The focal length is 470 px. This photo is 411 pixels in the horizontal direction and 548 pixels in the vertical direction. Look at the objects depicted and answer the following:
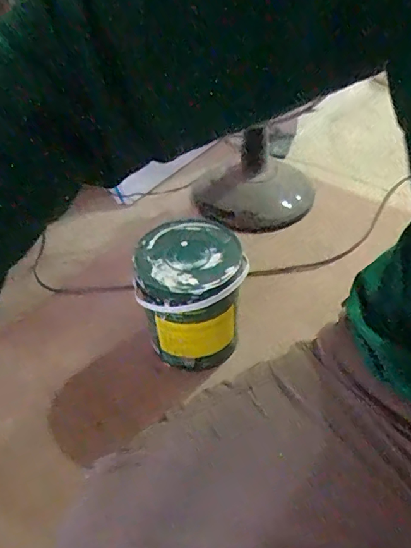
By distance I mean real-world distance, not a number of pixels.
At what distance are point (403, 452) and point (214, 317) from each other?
39.9 centimetres

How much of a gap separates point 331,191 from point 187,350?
60.0 centimetres

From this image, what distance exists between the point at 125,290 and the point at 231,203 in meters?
0.312

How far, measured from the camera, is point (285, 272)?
997 millimetres

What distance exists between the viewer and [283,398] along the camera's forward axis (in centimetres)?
44.9

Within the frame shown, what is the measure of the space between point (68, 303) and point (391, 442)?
75.4 centimetres

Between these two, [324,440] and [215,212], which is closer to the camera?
[324,440]

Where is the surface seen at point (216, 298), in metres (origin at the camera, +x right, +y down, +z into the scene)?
(0.016, 0.035, 0.685)

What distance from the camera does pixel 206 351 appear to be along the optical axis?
0.793 m

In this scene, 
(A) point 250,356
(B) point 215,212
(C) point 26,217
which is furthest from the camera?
(B) point 215,212

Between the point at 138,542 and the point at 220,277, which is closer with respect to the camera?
the point at 138,542

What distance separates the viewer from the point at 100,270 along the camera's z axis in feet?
3.274

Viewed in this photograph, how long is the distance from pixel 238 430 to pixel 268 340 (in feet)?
1.757

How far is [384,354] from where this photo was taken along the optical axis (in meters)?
0.407

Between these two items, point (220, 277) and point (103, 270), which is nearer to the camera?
point (220, 277)

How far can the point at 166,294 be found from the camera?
693 mm

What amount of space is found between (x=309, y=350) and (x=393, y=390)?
0.318 feet

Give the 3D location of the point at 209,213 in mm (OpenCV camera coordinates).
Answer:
(8, -135, 1070)

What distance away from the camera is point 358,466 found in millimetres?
385

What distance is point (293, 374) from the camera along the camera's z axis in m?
0.463

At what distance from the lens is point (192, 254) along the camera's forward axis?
747 mm

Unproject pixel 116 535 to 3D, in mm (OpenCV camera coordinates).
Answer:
(-85, 248, 437)

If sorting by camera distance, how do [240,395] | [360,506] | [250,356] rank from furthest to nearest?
[250,356], [240,395], [360,506]
